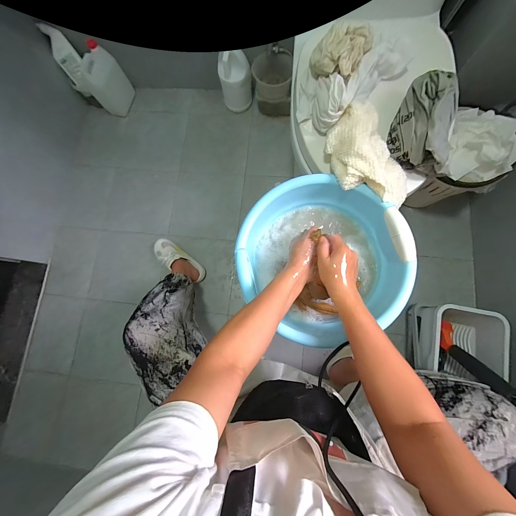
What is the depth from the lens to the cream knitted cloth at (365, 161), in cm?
45.0
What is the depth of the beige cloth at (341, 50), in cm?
45.5
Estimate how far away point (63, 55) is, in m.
0.926
